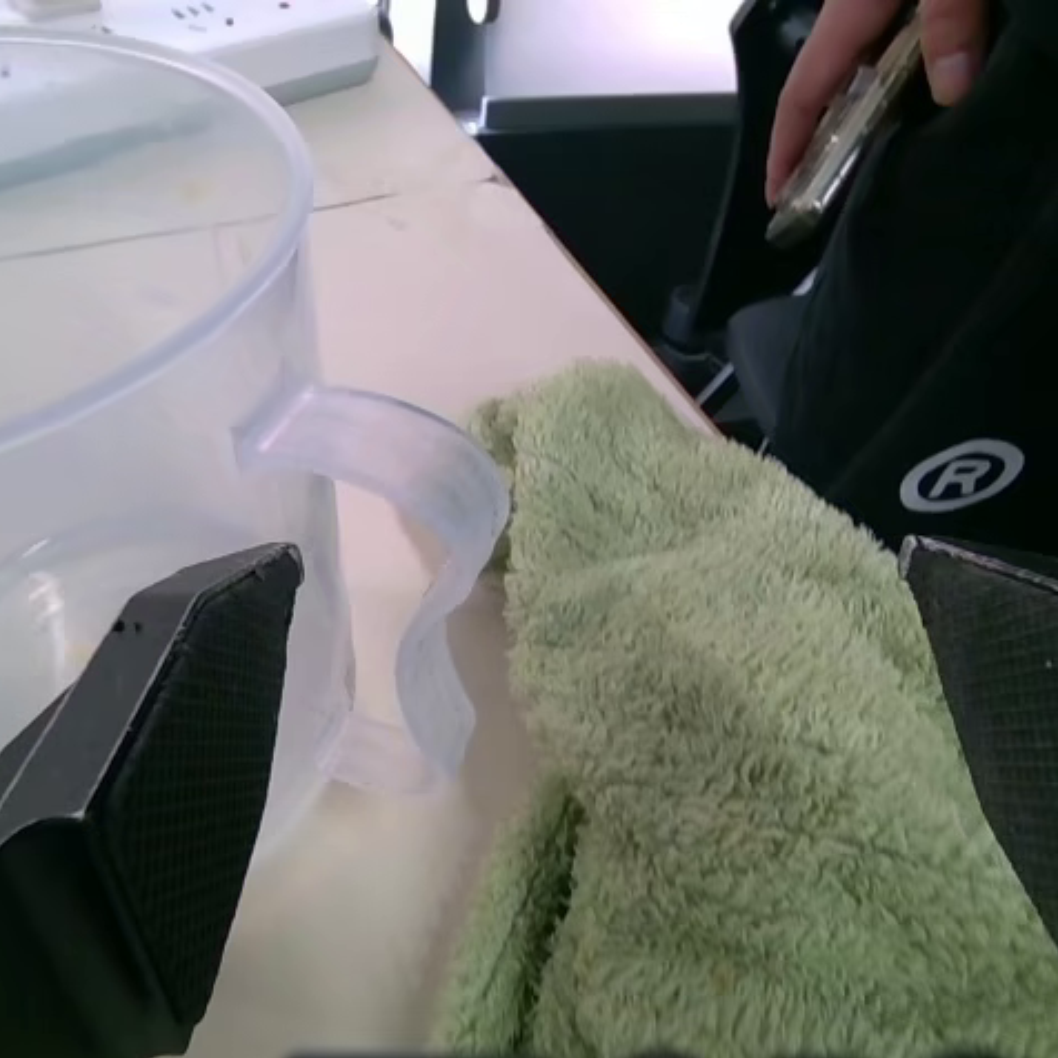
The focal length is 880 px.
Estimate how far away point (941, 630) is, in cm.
9.5
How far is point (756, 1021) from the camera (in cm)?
11.5
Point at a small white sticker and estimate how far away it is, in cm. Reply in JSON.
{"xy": [972, 472], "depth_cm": 36.8}
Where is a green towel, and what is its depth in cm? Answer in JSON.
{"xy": [750, 872], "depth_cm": 11.7}
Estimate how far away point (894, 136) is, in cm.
34.4
